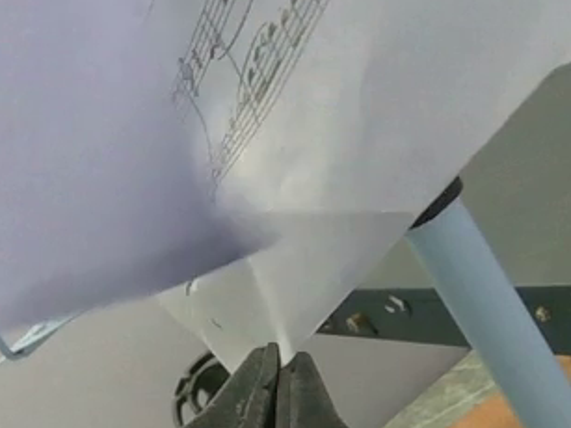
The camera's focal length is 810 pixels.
the point at (519, 289) camera range: 35.1 cm
distance from camera to the point at (501, 363): 22.7 cm
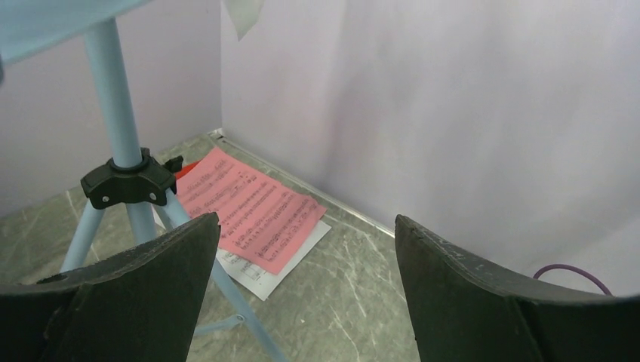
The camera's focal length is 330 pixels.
the point at (193, 345) camera range: 42.7 cm
distance from camera to the point at (154, 170): 24.7 cm
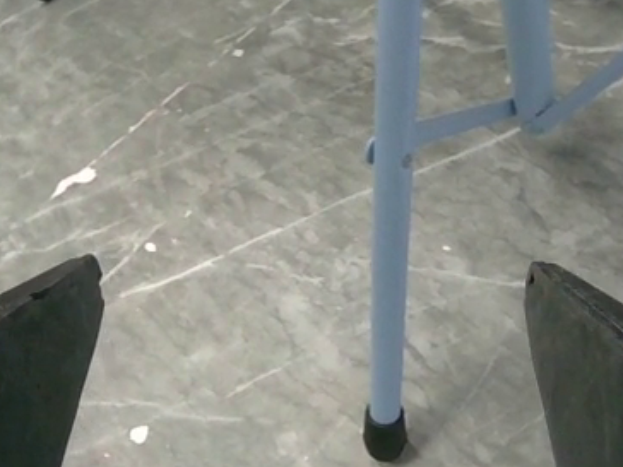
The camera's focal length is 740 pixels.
the point at (233, 455) camera range: 36.6 cm
distance from camera to the point at (204, 358): 39.4 cm
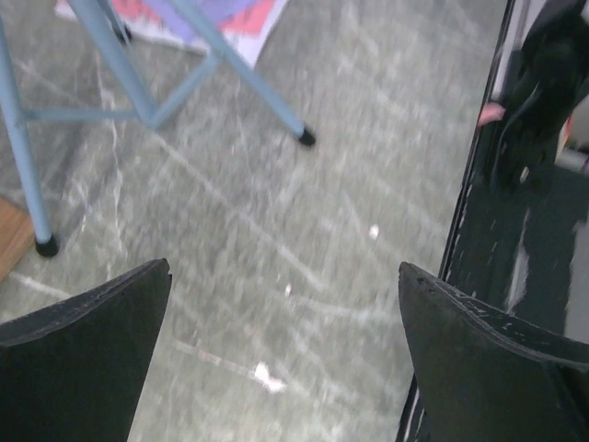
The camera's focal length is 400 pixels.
the point at (421, 30) camera range: 51.4 cm
distance from camera to the point at (509, 110): 43.4 cm
